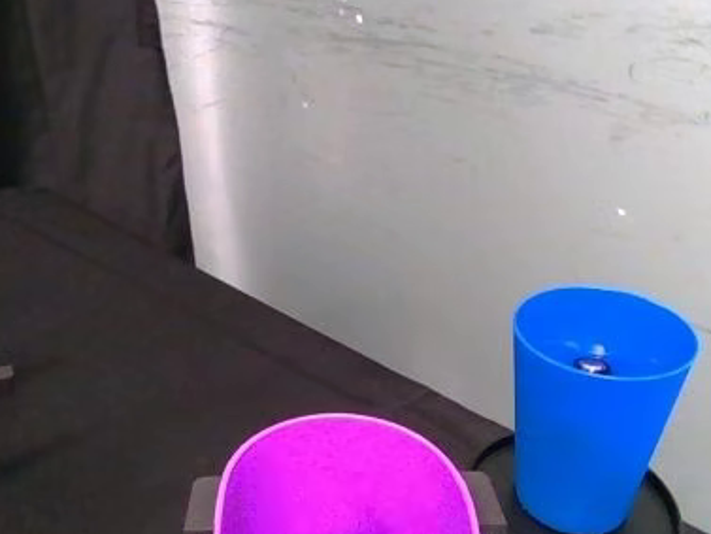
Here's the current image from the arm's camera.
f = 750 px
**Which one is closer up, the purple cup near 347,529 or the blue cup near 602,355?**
The purple cup.

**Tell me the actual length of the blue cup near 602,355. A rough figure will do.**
4 inches.

